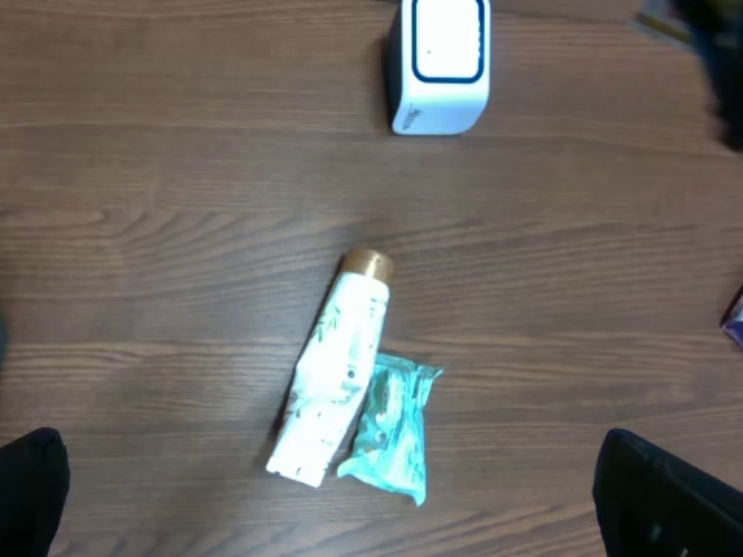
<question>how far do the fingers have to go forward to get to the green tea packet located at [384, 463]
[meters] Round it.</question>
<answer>0.24 meters</answer>
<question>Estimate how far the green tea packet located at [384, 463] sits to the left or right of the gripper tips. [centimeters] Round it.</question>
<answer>5 centimeters to the right</answer>
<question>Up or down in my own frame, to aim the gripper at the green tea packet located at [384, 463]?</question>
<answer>down</answer>
